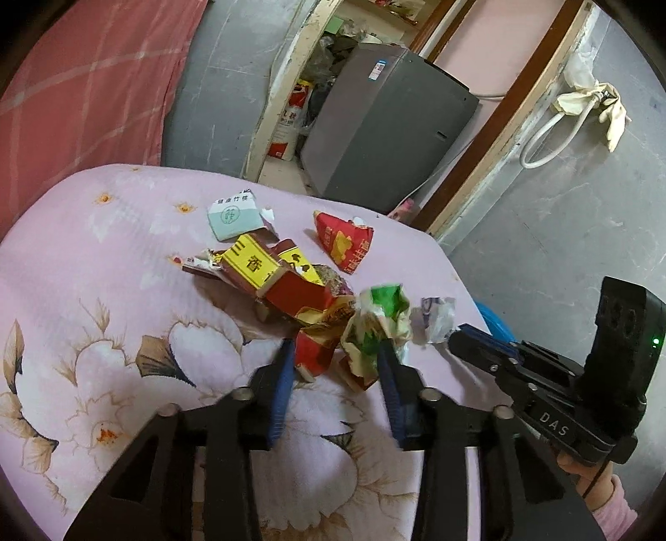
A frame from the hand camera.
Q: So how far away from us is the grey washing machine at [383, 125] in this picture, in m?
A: 0.884 m
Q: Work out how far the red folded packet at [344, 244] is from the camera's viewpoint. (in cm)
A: 18.5 cm
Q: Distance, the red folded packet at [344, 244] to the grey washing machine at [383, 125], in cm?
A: 94.2 cm
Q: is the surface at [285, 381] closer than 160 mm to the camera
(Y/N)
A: Y
